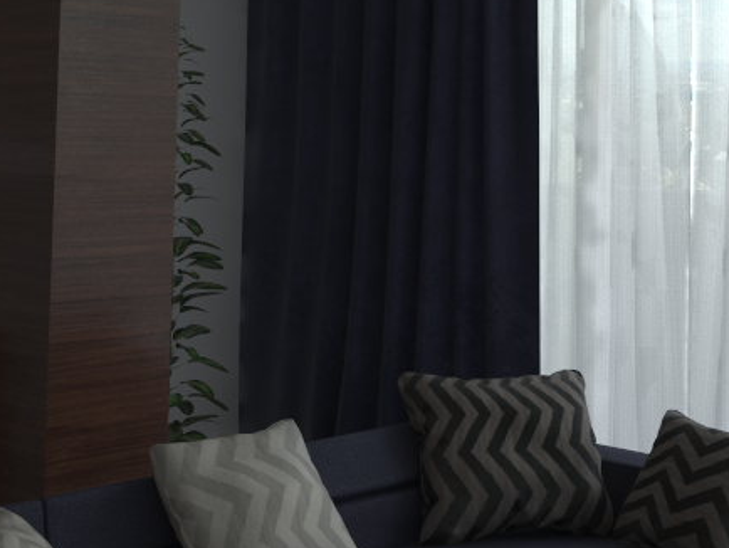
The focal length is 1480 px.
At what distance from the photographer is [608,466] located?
175 inches

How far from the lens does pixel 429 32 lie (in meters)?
5.67

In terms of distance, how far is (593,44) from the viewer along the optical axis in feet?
16.9

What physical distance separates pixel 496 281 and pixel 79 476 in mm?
1629

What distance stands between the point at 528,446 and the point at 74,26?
6.07 ft

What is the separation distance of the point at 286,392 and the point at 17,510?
2867mm

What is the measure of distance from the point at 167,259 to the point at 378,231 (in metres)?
1.24

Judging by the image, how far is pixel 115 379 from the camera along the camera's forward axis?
4.79 meters

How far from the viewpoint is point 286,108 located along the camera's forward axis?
6.25m

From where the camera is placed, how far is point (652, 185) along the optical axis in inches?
199

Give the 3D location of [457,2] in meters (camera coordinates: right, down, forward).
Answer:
(0.35, -1.02, 5.52)

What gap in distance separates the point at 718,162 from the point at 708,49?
0.37 metres

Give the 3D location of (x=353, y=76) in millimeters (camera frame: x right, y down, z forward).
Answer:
(-45, -793, 5951)

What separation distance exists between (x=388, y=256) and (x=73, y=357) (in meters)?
1.51

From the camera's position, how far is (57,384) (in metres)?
4.64

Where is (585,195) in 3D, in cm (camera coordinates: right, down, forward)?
(78, -27, 521)

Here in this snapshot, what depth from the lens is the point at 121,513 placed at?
365 centimetres

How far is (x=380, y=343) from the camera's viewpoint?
235 inches
